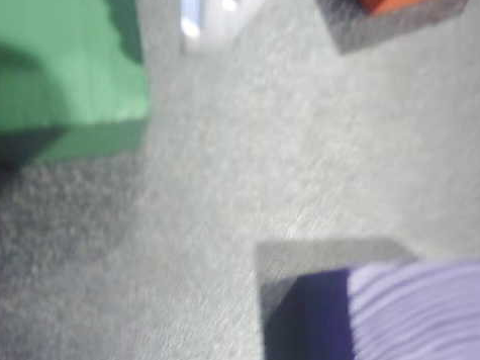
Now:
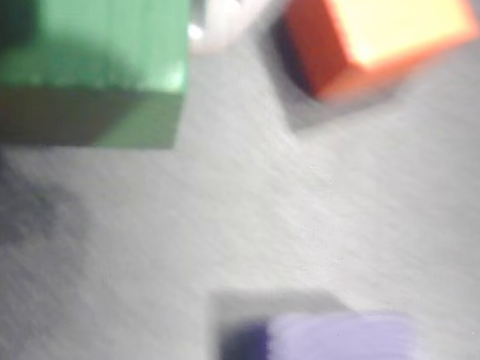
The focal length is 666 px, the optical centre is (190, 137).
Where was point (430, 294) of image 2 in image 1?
out of view
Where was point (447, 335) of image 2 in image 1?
out of view
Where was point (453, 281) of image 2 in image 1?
out of view
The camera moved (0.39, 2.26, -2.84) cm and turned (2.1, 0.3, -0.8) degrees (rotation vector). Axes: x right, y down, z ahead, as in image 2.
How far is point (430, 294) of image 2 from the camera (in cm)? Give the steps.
In image 1: out of view, so can't triangulate
Depth: about 11.2 cm
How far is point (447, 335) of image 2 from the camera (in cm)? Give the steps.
In image 1: out of view, so can't triangulate
Depth: about 11.0 cm
